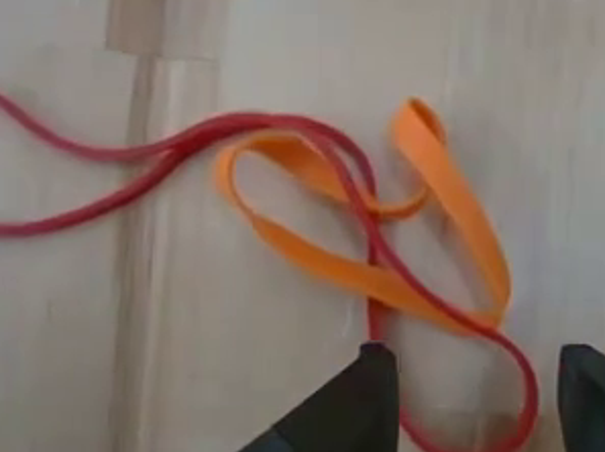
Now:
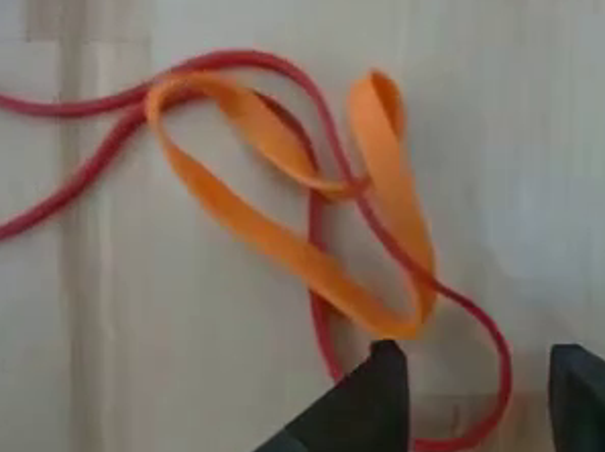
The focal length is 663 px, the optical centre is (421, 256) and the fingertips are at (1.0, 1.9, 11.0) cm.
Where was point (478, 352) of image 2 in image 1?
[502, 379]
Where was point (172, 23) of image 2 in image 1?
[242, 49]
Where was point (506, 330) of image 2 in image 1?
[532, 361]
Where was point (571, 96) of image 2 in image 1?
[595, 148]
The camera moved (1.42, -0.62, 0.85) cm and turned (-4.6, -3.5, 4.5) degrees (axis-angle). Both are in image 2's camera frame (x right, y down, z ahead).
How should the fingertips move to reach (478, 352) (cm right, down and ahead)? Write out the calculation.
Match in image 1: (502, 379)
Lens distortion: small
With the camera's turn undone = (502, 379) rotated by (4.6, 3.5, -4.5) degrees = (550, 317)
Parallax in x = 550 - 478 = 72 px
Pixels from centre = 550 - 421 = 129 px
Depth = (focal length × move right - pixels from centre × move ahead) / parallax = (663 × 1.42 - 129 × 0.85) / 72 = (941.46 - 109.65) / 72 = 831.81 / 72 = 11.6 cm
Right of the camera = (x - centre x) × depth / focal length = (478 - 421) × 11.6 / 663 = 1.0 cm
Down from the camera = (y - centre y) × depth / focal length = (352 - 256) × 11.6 / 663 = 1.7 cm
Offset = (right, down, depth) - fingertips = (1.0, 1.7, 11.6) - (1.0, 1.9, 11.0) = (0.0, -0.2, 0.6) cm
Between the fingers? maybe
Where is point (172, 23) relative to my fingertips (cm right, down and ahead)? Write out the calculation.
Match in image 1: (242, 49)
Lens distortion: small
With the camera's turn undone = (242, 49) rotated by (4.6, 3.5, -4.5) degrees = (263, 6)
Parallax in x = 263 - 172 = 91 px
Pixels from centre = 263 - 421 = -158 px
Depth = (focal length × move right - pixels from centre × move ahead) / parallax = (663 × 1.42 - (-158) × 0.85) / 91 = (941.46 - (-134.3)) / 91 = 1075.76 / 91 = 11.8 cm
Right of the camera = (x - centre x) × depth / focal length = (172 - 421) × 11.8 / 663 = -4.4 cm
Down from the camera = (y - centre y) × depth / focal length = (23 - 256) × 11.8 / 663 = -4.1 cm
Offset = (right, down, depth) - fingertips = (-4.4, -4.1, 11.8) - (1.0, 1.9, 11.0) = (-5.4, -6.0, 0.8) cm
Between the fingers? no
